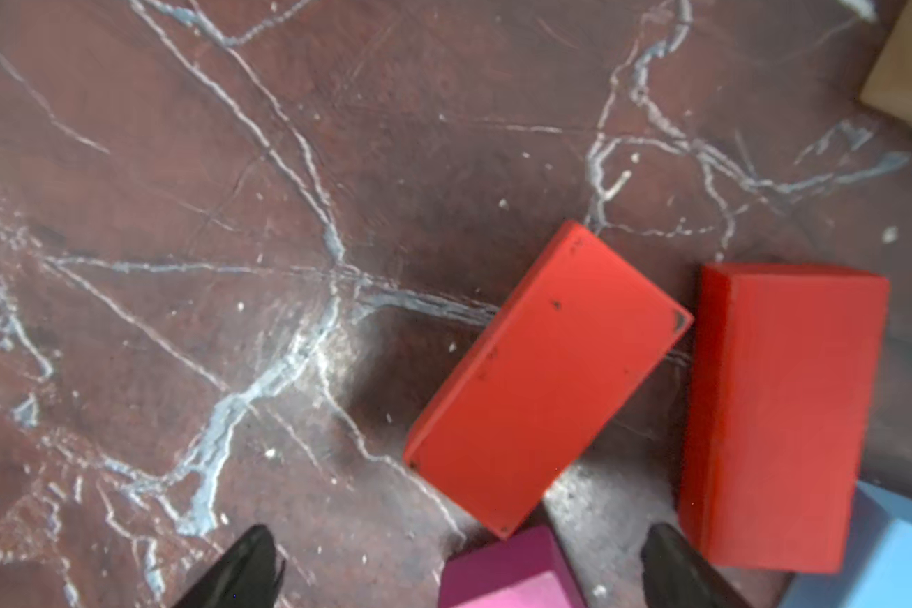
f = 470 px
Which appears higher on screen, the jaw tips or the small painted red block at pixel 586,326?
the small painted red block at pixel 586,326
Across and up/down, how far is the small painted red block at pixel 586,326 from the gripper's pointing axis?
0.024 meters right; 0.040 meters up
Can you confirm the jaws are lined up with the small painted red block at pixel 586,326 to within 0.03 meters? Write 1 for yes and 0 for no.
0
